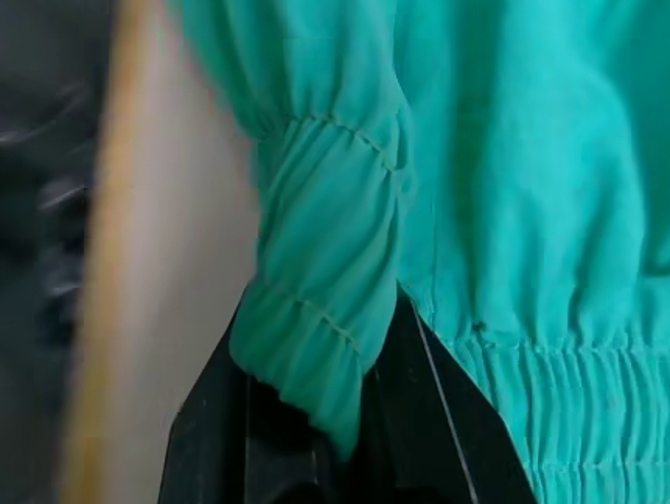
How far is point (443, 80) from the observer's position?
11.1 cm

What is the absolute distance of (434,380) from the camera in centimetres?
6.7

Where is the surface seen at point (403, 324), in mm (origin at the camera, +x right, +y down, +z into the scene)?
(8, 8, 71)

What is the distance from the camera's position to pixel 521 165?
0.11m

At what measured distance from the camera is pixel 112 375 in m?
0.11

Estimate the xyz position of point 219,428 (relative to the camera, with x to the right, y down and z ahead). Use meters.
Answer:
(-0.011, 0.017, 0.061)

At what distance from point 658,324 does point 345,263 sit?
0.252 feet

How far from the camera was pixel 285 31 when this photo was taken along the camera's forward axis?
76mm

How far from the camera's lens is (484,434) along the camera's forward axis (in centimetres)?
6.6

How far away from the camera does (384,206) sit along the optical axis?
0.228 ft

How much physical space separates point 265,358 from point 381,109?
3.2cm

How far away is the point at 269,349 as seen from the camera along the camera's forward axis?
2.50 inches

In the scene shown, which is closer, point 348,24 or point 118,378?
point 348,24

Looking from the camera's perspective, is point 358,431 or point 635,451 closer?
point 358,431

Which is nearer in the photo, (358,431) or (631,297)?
(358,431)

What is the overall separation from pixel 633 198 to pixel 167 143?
0.293ft

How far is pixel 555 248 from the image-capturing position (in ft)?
0.36

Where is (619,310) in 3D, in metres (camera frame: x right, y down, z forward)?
(0.051, 0.010, 0.114)

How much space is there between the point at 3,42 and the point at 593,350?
0.37 meters
